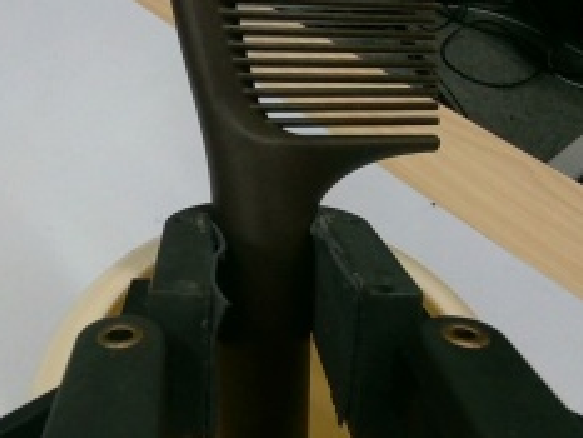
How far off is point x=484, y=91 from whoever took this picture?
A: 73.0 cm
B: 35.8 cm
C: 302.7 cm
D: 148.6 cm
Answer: D
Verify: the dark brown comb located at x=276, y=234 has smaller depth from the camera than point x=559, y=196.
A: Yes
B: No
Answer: A
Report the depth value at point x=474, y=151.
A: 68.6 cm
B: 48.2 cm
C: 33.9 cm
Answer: C
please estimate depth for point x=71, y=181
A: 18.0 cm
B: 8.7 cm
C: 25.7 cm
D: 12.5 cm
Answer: C
